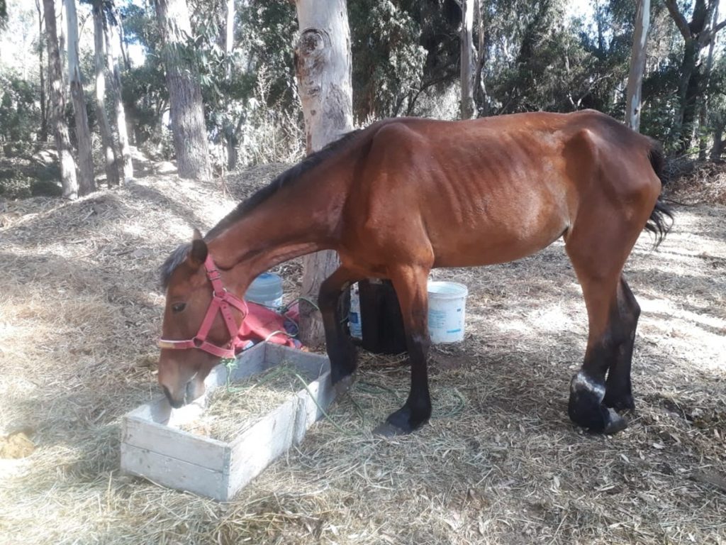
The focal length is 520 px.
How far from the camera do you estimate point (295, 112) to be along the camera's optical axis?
14.3 meters

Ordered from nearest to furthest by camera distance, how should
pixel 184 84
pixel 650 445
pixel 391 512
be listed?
pixel 391 512
pixel 650 445
pixel 184 84

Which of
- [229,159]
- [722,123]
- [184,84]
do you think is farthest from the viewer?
[229,159]

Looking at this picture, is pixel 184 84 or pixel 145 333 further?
pixel 184 84

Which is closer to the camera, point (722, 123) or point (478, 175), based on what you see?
point (478, 175)

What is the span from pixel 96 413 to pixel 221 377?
731 millimetres

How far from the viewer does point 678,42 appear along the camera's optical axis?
19922mm

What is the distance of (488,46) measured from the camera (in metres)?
18.1

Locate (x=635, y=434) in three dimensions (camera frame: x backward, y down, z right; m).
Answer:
(-2.81, 0.88, 1.48)

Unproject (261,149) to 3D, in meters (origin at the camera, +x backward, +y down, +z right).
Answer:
(-11.46, -2.72, -2.25)

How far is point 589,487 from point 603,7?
19.9 metres

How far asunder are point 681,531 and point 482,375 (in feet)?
4.88

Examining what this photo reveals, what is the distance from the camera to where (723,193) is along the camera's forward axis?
10.4 metres

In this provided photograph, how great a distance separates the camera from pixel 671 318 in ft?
15.2

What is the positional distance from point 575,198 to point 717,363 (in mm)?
1914

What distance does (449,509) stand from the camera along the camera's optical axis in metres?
2.24

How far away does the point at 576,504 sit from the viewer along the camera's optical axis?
2.27m

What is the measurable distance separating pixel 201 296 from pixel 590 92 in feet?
59.0

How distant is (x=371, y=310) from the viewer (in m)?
3.66

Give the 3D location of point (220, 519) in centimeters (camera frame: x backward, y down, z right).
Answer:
(-207, 99, -57)

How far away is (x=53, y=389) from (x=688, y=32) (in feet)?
55.8

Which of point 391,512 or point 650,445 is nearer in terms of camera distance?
point 391,512

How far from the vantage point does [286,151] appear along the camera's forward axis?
1075cm
